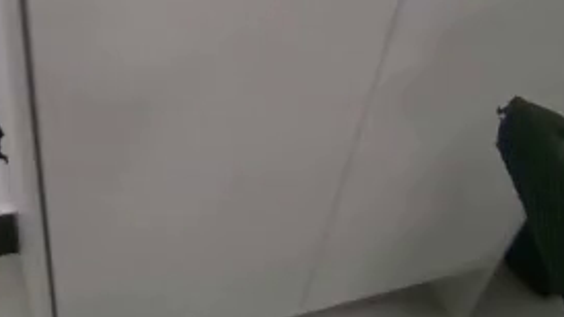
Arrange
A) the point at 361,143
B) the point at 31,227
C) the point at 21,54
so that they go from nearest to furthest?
1. the point at 21,54
2. the point at 31,227
3. the point at 361,143

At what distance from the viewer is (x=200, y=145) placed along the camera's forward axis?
0.45 meters

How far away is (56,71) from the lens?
349 millimetres

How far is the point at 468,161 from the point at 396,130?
4.34 inches

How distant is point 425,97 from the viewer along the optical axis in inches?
20.51

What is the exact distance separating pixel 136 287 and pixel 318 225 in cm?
16.4

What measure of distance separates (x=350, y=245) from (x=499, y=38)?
0.23 m

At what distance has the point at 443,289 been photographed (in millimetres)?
868

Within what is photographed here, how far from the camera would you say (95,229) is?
45.4 centimetres

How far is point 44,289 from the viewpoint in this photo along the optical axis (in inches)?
18.69

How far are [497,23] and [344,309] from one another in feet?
1.40

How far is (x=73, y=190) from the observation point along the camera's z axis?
0.42 meters

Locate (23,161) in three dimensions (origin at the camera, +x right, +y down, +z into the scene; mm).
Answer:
(-154, 2, 379)

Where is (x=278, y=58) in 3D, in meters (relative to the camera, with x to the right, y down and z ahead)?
(-0.004, -0.064, 0.425)

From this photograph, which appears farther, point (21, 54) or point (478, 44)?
point (478, 44)

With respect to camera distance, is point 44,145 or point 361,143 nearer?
point 44,145

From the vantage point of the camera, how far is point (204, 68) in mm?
401

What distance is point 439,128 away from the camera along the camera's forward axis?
1.826 ft

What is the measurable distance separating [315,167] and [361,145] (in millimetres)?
39

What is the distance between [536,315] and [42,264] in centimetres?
66.8

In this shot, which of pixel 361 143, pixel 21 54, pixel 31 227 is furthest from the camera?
pixel 361 143

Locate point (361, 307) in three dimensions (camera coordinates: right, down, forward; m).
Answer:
(0.091, 0.179, 0.824)
